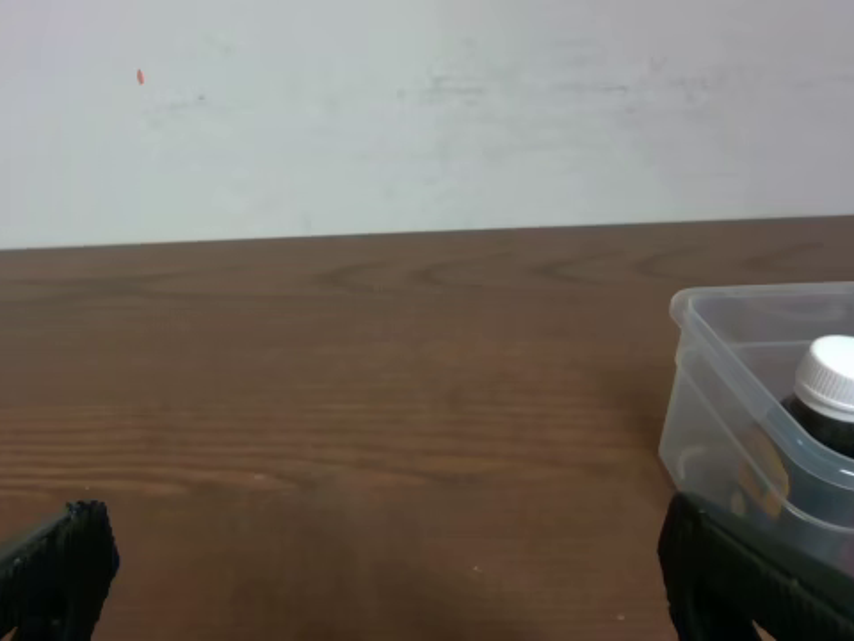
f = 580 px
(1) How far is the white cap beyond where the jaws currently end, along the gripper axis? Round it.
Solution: 0.11 m.
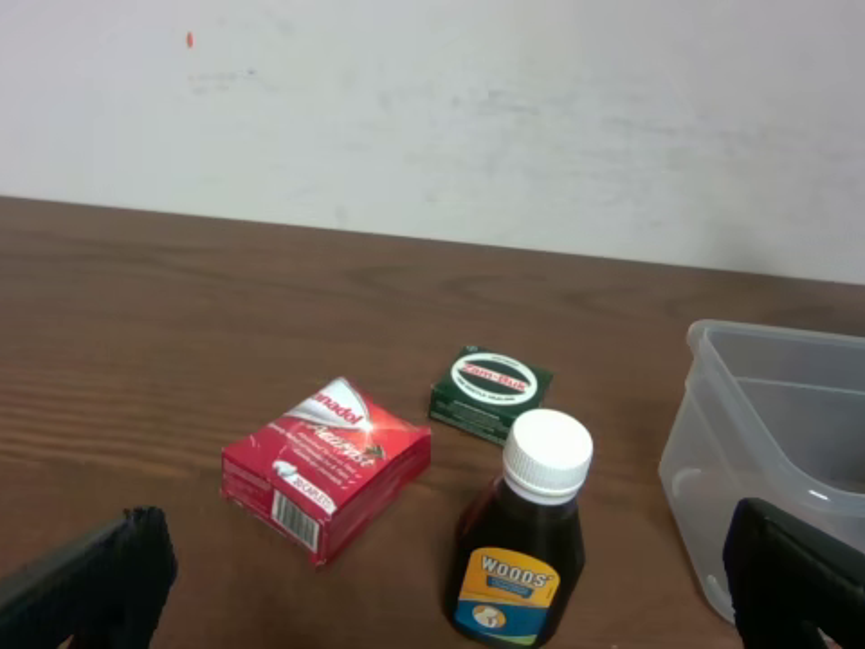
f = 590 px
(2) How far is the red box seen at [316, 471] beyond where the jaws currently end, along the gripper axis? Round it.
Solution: 0.15 m.
